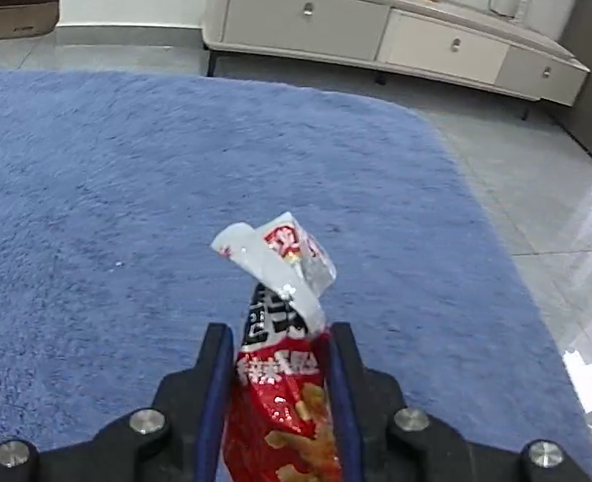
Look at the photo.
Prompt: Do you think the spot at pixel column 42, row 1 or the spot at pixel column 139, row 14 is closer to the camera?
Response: the spot at pixel column 139, row 14

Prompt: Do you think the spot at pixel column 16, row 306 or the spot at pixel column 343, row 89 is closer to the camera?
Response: the spot at pixel column 16, row 306

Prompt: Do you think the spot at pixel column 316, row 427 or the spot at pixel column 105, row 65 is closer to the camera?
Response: the spot at pixel column 316, row 427

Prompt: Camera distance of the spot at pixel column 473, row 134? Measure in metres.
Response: ~1.66 m

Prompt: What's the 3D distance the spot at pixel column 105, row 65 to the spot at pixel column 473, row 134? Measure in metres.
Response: ~1.44 m

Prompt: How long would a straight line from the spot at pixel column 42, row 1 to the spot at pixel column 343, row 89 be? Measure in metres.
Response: ~1.65 m

